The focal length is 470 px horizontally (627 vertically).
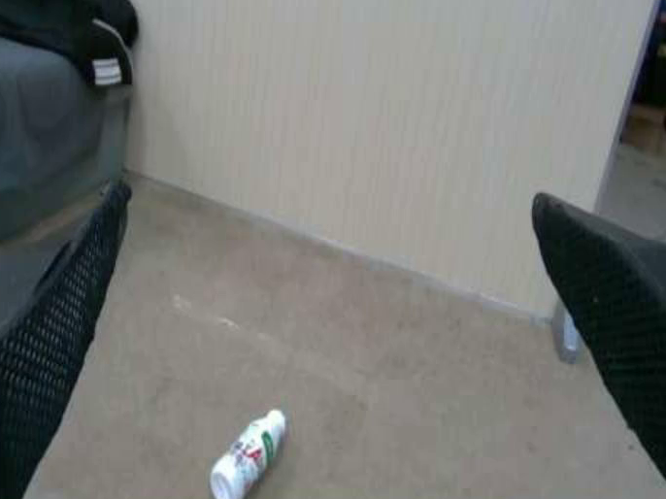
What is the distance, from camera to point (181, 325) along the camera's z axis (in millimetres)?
891

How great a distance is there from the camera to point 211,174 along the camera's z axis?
4.305 feet

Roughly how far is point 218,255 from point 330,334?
1.060 ft

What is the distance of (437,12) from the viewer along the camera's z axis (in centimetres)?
109.3

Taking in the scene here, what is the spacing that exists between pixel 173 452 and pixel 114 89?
774 millimetres

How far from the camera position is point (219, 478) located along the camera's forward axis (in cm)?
60.9

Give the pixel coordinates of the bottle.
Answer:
(249, 460)

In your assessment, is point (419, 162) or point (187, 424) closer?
point (187, 424)

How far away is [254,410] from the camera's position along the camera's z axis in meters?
0.771

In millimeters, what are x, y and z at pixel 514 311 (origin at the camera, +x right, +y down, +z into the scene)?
(445, 113, 1226)

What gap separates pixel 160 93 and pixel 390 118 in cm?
62.8

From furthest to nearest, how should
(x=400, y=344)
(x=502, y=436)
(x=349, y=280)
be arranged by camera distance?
(x=349, y=280), (x=400, y=344), (x=502, y=436)

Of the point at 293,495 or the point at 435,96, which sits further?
the point at 435,96

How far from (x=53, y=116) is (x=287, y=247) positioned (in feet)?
1.917

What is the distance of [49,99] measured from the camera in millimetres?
951

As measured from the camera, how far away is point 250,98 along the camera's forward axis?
4.042 ft

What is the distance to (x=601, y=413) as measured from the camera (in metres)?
0.976

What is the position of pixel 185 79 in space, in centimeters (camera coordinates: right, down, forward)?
(-39.6, -34.4, 125.3)
